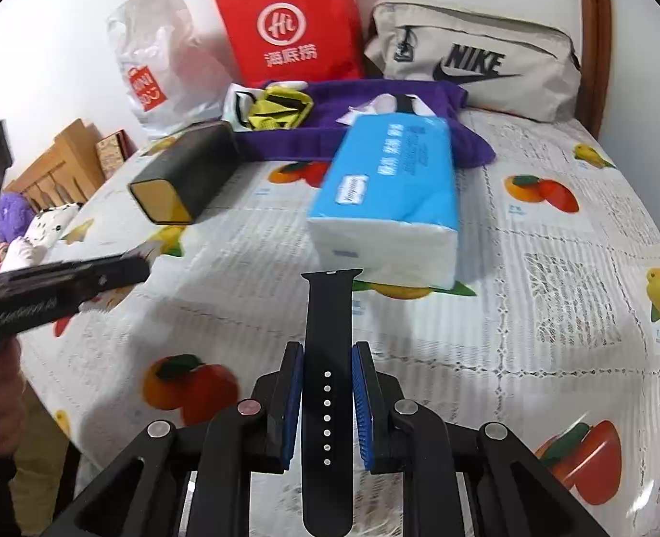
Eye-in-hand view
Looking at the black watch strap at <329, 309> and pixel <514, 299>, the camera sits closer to the black watch strap at <329, 309>.
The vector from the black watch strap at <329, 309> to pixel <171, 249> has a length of 8.1 inches.
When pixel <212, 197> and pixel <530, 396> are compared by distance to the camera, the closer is pixel <530, 396>.
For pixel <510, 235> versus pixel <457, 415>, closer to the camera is pixel <457, 415>.
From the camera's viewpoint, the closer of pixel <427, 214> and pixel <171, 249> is pixel <427, 214>.
